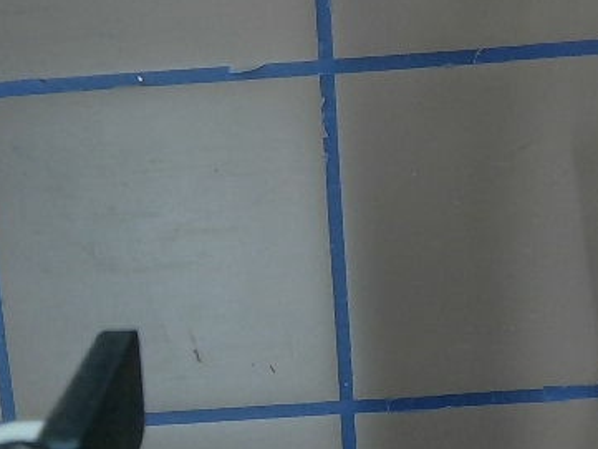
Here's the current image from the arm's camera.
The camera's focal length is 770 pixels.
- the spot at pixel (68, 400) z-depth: 119 mm
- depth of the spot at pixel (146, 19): 501 mm
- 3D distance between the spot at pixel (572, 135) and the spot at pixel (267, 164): 204 mm
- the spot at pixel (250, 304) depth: 525 mm
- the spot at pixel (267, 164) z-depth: 514 mm
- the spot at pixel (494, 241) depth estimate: 512 mm
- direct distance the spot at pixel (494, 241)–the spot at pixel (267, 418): 196 mm
